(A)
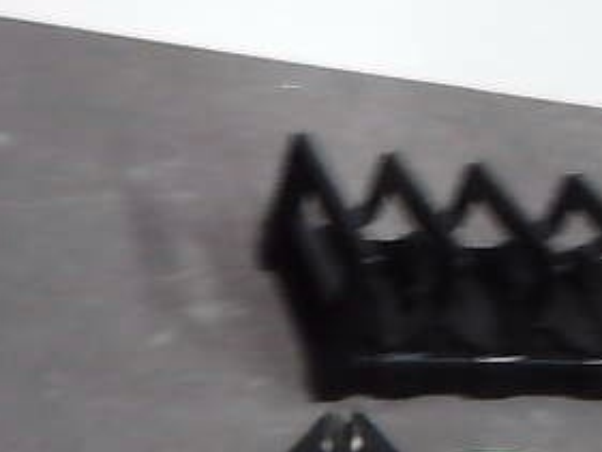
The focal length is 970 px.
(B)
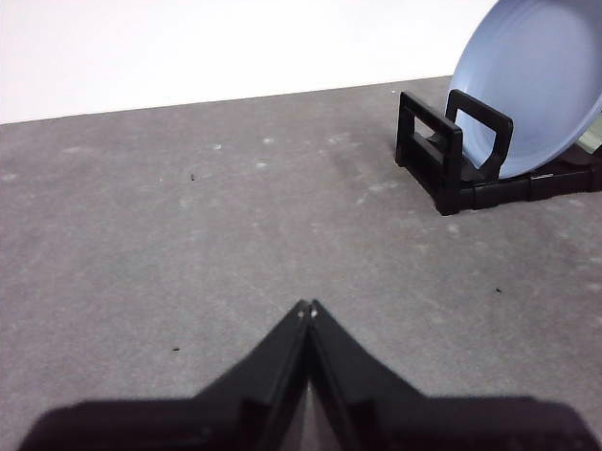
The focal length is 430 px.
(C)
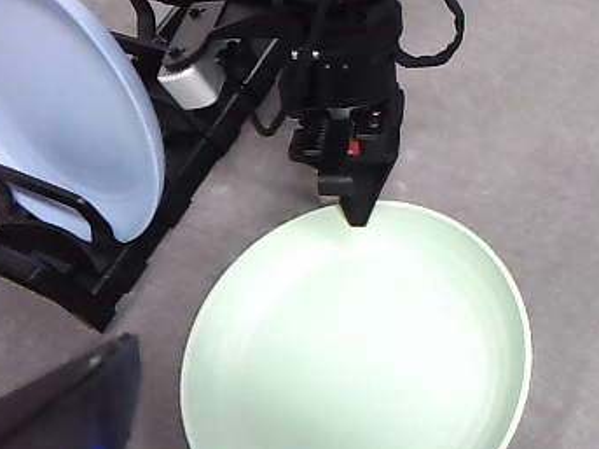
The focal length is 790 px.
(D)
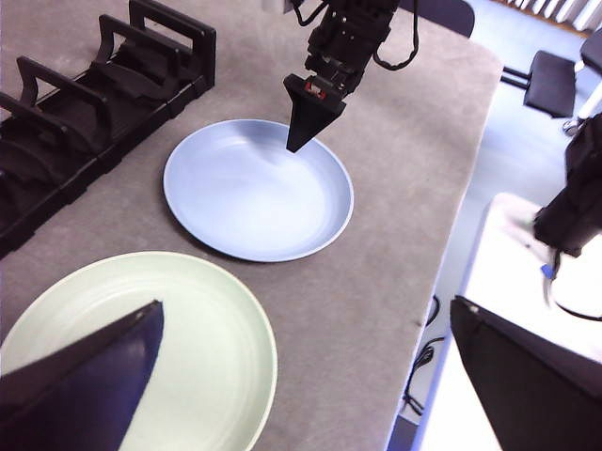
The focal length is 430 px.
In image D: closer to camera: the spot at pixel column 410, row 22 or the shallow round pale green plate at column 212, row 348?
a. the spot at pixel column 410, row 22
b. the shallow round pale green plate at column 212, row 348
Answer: b. the shallow round pale green plate at column 212, row 348
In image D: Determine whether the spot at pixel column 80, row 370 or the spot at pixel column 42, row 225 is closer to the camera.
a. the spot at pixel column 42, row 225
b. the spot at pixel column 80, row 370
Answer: b. the spot at pixel column 80, row 370
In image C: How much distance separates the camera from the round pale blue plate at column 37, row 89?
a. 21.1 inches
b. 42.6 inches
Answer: a. 21.1 inches
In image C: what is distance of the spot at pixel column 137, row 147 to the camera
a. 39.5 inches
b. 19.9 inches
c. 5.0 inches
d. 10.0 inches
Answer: b. 19.9 inches
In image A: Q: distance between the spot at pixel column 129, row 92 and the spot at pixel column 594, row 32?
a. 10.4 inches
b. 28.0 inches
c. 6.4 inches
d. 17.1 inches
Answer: d. 17.1 inches
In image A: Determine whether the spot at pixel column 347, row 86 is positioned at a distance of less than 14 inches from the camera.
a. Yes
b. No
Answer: b. No
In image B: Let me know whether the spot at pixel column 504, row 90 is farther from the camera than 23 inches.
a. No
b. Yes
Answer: a. No
